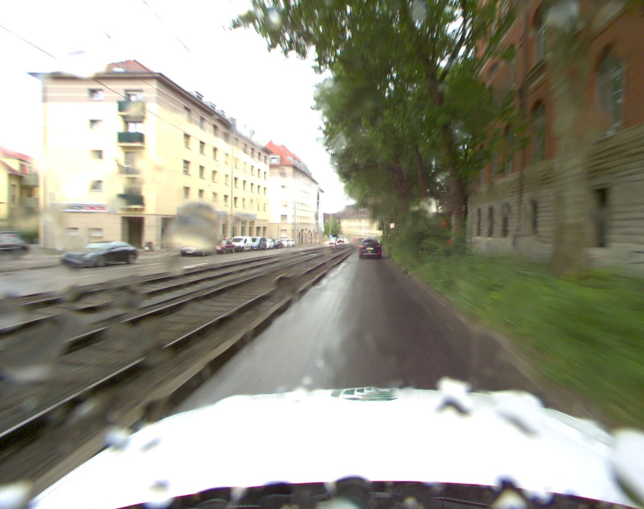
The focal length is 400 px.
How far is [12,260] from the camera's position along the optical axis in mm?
25498

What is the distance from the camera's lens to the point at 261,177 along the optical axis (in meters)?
70.1

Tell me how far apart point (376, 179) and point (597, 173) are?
30.1 metres

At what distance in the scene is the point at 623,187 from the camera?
10589 millimetres

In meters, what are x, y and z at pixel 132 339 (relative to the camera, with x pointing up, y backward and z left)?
(-1.37, -7.06, 3.09)

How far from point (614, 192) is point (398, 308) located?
785cm

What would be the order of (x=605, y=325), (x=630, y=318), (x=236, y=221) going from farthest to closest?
1. (x=236, y=221)
2. (x=630, y=318)
3. (x=605, y=325)

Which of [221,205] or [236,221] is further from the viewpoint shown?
[236,221]

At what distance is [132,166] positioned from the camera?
38.2 meters

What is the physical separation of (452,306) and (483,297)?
1509mm

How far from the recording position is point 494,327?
5777 millimetres

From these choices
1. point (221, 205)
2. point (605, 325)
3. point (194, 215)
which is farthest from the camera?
point (221, 205)

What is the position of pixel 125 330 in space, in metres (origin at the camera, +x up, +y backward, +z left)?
(-1.27, -7.36, 3.35)

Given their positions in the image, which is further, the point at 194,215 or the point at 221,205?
the point at 221,205

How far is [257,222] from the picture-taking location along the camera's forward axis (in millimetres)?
68512

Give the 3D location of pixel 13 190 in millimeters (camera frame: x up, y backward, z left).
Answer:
(7677, -51554, 36534)

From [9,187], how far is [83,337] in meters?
54.7

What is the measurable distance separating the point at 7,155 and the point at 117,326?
64675 mm

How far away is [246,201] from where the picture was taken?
63251 mm

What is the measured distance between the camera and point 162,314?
877 cm

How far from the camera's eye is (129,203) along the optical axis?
37.4m

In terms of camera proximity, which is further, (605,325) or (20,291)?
(20,291)

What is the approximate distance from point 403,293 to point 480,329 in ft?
15.7
